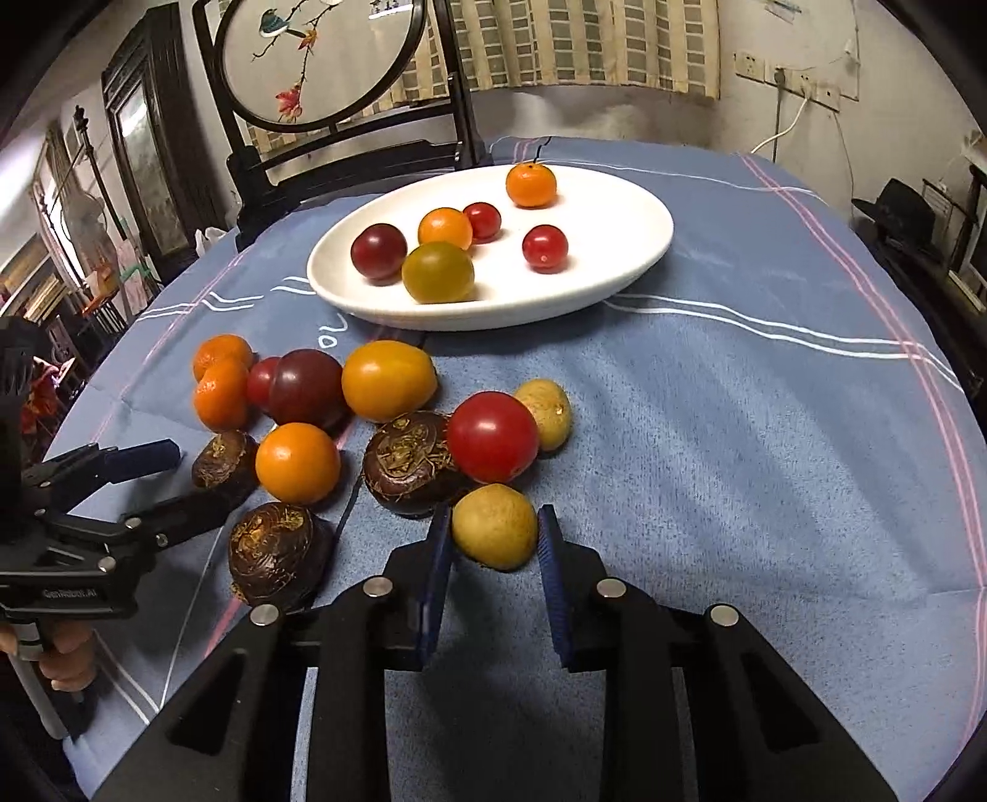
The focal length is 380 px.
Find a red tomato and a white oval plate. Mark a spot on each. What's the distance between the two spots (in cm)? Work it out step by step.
Red tomato: pixel (490, 435), depth ≈ 11.6 cm
White oval plate: pixel (623, 203), depth ≈ 25.5 cm
Gap across the image ≈ 20.5 cm
Depth gap = 25.5 - 11.6 = 13.9 cm
Distance = sqrt(gap across the image^2 + depth gap^2) = sqrt(20.5^2 + 13.9^2) = 24.8 cm
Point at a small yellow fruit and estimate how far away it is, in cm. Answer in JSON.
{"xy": [493, 525], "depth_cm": 11.0}
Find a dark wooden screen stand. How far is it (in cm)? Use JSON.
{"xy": [345, 160], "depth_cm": 38.2}
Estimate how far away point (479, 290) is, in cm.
22.2
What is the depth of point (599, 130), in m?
0.797
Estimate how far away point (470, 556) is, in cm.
11.5
